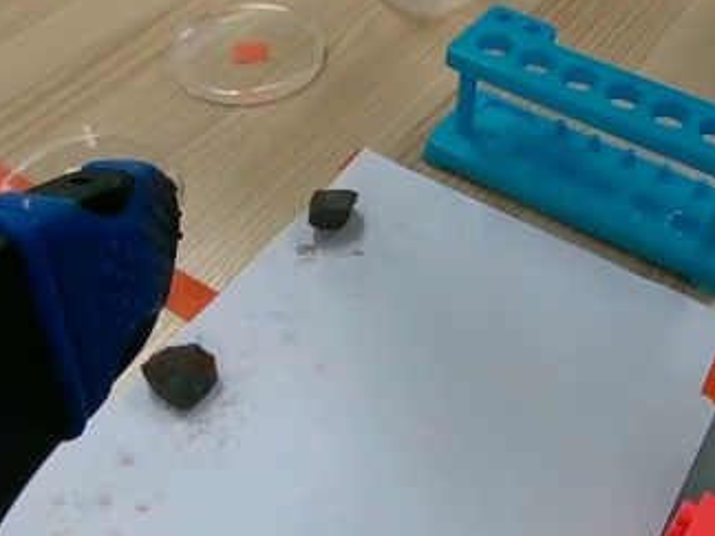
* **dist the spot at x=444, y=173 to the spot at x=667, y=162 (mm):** 120
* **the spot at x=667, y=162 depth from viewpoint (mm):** 451
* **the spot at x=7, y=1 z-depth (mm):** 559
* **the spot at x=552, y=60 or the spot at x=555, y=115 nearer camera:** spot at x=552, y=60
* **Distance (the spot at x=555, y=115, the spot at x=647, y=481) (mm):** 217
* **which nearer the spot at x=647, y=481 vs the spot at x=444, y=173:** spot at x=647, y=481
